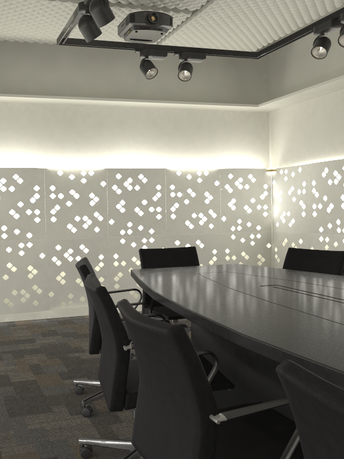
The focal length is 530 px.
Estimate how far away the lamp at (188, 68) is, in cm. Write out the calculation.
Endpoints: (187, 51), (187, 81)
Physical span ≈ 19.8 cm
Apparent span = 81 - 51 = 30 px
Distance from the camera = focal length · physical span / apparent span = 530 · 19.8 / 30 = 349.8 cm
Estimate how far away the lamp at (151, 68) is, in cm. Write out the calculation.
Endpoints: (149, 49), (149, 79)
Physical span ≈ 19.9 cm
Apparent span = 79 - 49 = 30 px
Distance from the camera = focal length · physical span / apparent span = 530 · 19.9 / 30 = 351.6 cm
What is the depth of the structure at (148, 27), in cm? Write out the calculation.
Endpoints: (117, 27), (172, 27)
Physical span ≈ 39.5 cm
Apparent span = 172 - 117 = 55 px
Distance from the camera = focal length · physical span / apparent span = 530 · 39.5 / 55 = 380.6 cm
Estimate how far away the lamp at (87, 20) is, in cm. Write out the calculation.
Endpoints: (78, 3), (95, 38)
Physical span ≈ 20.0 cm
Apparent span = √((95 - 78)² + (38 - 3)²) = 39 px
Distance from the camera = focal length · physical span / apparent span = 530 · 20.0 / 39 = 271.8 cm
